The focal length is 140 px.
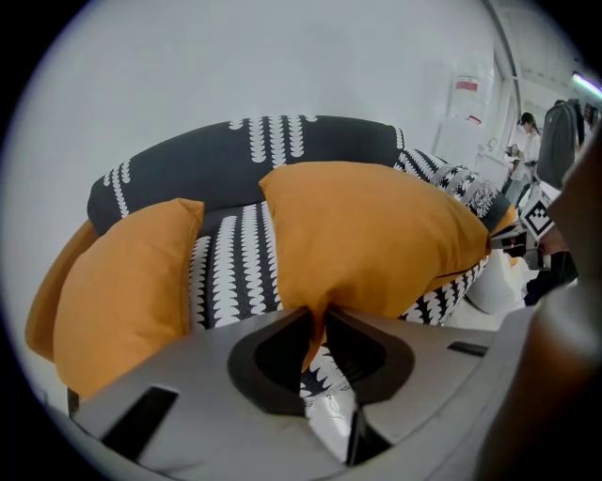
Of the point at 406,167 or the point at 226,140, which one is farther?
the point at 406,167

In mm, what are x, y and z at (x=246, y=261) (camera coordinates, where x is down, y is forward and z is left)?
(53, 277, 126)

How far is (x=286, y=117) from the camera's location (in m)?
0.402

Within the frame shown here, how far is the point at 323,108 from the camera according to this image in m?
0.432

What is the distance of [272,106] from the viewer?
0.382 metres

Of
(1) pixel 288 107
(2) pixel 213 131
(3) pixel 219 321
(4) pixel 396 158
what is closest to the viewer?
(3) pixel 219 321

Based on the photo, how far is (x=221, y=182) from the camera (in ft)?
1.334

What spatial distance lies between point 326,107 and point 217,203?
0.544 m

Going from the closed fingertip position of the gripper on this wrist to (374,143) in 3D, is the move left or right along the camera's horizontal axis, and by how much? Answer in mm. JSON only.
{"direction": "right", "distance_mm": 281}

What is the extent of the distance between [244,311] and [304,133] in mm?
536

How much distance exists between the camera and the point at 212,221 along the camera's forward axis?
0.393 meters

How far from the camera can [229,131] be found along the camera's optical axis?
13.94 inches

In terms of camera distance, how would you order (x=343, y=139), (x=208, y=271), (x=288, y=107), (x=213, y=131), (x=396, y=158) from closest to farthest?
(x=208, y=271), (x=213, y=131), (x=288, y=107), (x=343, y=139), (x=396, y=158)

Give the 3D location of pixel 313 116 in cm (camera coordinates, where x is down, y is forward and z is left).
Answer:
(-44.3, 43.3, -2.1)

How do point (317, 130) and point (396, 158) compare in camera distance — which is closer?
point (317, 130)

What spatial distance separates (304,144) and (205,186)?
0.364m

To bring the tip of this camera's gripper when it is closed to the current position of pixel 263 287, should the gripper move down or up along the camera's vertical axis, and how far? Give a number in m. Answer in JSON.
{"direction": "down", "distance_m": 0.036}

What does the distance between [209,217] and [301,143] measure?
40.3cm

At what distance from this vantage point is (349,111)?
460 mm

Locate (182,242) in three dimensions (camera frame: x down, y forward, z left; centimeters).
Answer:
(1.1, 17.5, 19.4)

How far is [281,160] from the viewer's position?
442 millimetres

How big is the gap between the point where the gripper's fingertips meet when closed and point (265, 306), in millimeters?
137

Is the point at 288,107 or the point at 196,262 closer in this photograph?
the point at 196,262

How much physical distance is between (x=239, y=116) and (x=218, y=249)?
44.8 centimetres

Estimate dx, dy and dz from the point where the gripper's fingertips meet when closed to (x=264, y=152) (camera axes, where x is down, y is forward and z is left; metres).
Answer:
(-0.328, 0.304, 0.149)

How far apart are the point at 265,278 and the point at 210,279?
110 millimetres

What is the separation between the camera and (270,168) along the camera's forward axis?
0.441 m
